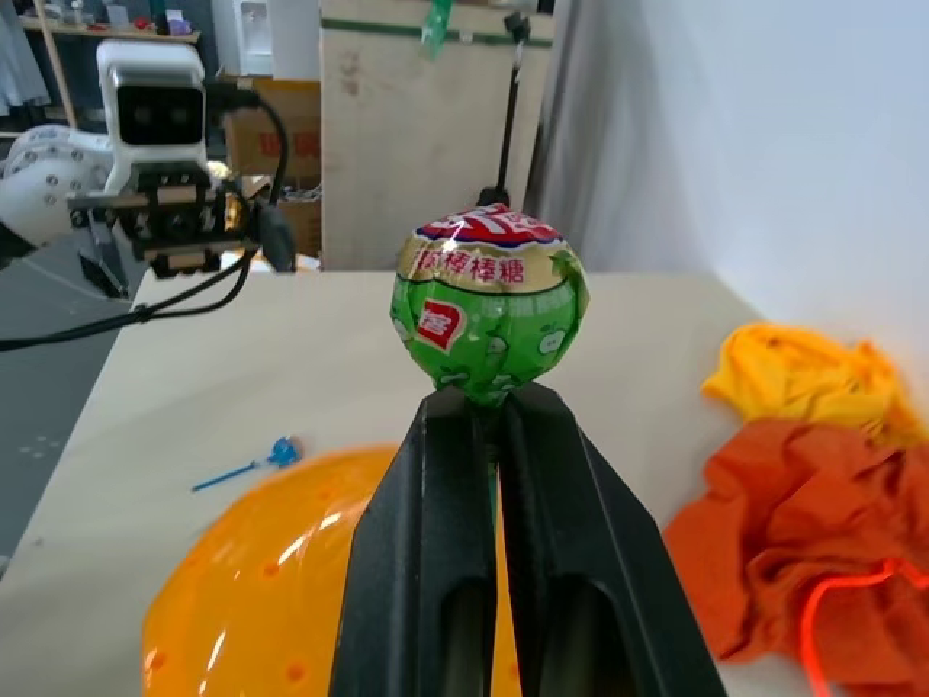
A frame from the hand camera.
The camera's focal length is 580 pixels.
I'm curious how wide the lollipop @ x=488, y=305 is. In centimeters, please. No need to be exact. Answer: 3 centimeters
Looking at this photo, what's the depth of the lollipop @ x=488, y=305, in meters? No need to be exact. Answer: 0.08 meters
